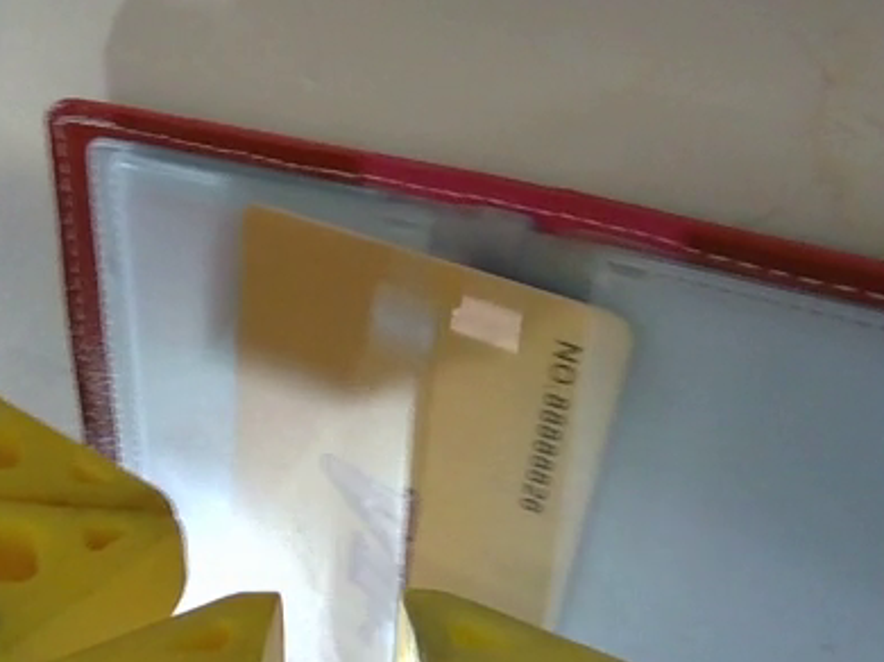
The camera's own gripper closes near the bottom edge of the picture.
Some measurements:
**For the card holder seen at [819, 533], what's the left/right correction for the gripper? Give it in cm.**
Right 5.4 cm

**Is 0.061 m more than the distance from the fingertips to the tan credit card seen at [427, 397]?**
Yes

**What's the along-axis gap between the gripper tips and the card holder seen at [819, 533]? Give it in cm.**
1.1 cm

